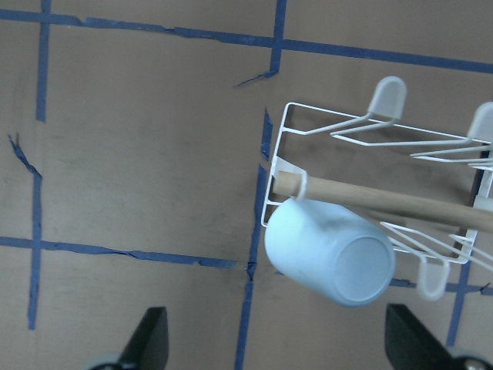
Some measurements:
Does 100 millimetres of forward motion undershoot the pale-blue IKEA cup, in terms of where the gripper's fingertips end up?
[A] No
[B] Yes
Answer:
[A]
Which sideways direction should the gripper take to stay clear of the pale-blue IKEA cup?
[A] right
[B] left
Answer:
[B]
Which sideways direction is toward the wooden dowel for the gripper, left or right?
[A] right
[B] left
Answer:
[A]
